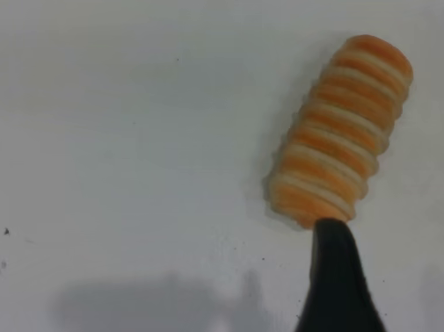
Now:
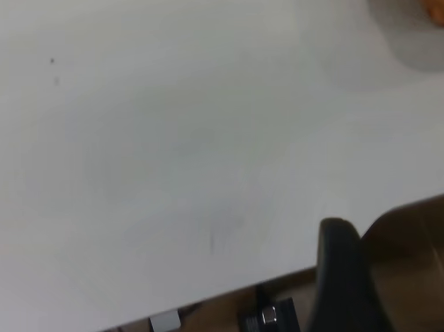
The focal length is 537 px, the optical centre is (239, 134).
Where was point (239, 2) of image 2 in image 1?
[247, 201]
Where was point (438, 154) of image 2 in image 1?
out of view
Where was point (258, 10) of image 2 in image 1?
[269, 222]
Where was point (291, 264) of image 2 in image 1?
out of view
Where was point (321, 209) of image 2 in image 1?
out of view
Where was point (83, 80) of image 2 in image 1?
out of view
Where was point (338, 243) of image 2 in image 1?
on the gripper
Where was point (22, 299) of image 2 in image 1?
out of view
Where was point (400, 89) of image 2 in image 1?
out of view
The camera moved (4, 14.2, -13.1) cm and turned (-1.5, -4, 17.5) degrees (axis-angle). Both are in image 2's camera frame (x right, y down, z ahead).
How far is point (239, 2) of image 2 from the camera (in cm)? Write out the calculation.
In image 1: (247, 201)
Lens distortion: small
Without the rotation = (247, 201) rotated by (1.5, 4, -17.5) degrees = (302, 176)
Parallax in y = 176 − 2 = 174 px
Pixels from centre = 176 − 134 = 42 px
Depth = (focal length × move down − pixels from centre × move ahead) ÷ parallax = (537 × 14.2 − 42 × (-13.1)) ÷ 174 = (7625.4 − (-550.2)) ÷ 174 = 8175.6 ÷ 174 = 47.0 cm
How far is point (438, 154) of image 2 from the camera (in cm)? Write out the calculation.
In image 1: out of view, so can't triangulate
Estimated depth ≈ 40.5 cm
